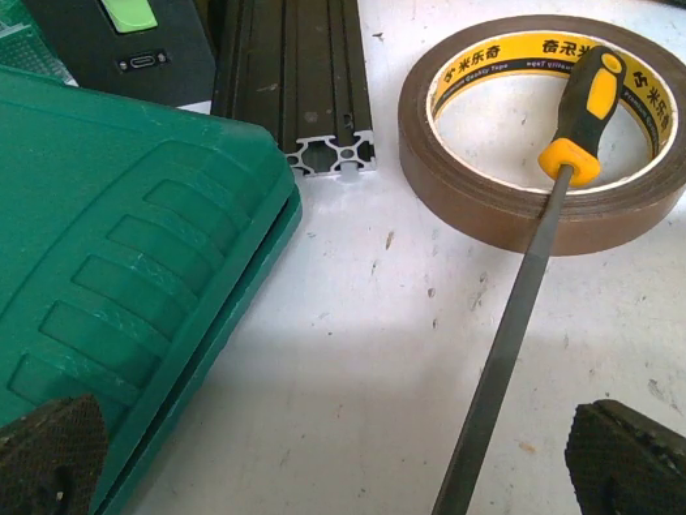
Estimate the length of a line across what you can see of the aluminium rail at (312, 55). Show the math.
Physical size ≈ 5.7 cm
Endpoints: (221, 65), (362, 51)
Size in the image = sqrt((362 - 221)^2 + (65 - 51)^2) = 142 px
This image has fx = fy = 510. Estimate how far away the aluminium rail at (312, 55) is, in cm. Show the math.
Distance = focal length * physical size / size in the image = 510 * 5.7 / 142 = 20.5 cm
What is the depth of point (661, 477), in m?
0.069
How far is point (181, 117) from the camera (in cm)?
14.8
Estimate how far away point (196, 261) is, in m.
0.129
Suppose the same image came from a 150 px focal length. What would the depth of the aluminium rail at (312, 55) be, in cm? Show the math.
Distance = focal length * physical size / size in the image = 150 * 5.7 / 142 = 6.0 cm
